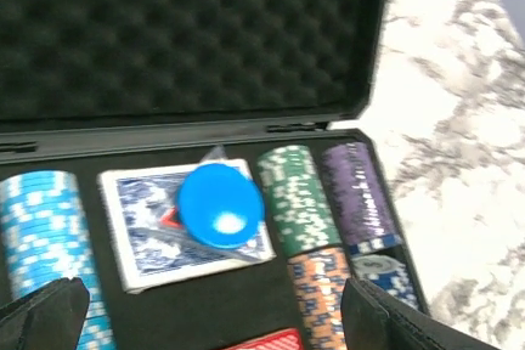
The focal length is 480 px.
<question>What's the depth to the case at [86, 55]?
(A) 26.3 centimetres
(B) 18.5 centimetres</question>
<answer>A</answer>
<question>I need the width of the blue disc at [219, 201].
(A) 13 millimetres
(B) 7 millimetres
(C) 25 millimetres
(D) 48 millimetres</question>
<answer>D</answer>
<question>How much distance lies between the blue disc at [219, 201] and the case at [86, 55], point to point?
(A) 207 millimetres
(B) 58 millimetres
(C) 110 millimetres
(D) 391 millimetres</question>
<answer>C</answer>
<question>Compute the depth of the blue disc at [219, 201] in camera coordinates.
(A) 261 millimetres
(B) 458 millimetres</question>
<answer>A</answer>
